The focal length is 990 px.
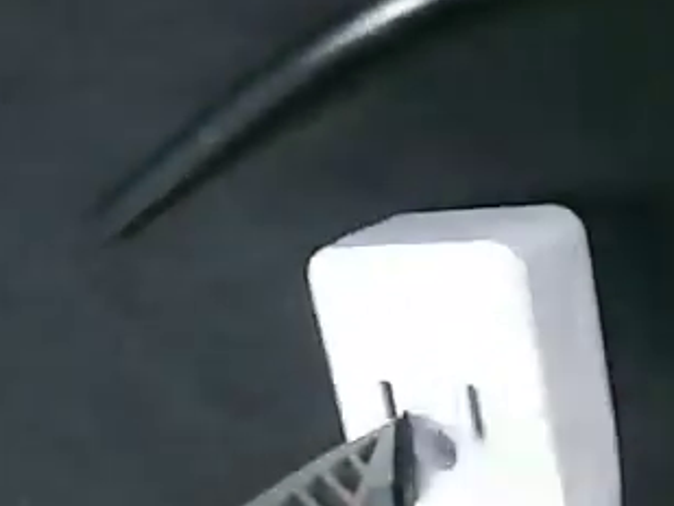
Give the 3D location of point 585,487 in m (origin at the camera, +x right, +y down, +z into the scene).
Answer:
(0.029, 0.028, 0.114)

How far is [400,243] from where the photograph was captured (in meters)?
0.11

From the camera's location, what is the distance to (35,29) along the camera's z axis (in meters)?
0.13

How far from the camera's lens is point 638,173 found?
110 millimetres

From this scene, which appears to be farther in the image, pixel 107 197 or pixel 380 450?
pixel 107 197

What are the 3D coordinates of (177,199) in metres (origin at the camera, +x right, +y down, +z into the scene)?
(-0.020, -0.007, 0.131)

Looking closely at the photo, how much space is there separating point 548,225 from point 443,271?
1.3 centimetres

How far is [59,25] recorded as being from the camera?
0.13 meters

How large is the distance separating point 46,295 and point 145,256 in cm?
1.7

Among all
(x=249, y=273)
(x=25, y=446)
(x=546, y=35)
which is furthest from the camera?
(x=25, y=446)

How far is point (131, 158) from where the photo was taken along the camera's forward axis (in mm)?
132

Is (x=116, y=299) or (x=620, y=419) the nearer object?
(x=620, y=419)

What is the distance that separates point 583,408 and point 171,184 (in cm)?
5.9

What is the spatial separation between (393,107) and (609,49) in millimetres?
26

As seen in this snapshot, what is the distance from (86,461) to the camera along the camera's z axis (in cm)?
14.7

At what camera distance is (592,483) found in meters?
0.12

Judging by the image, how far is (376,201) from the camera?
4.80 inches
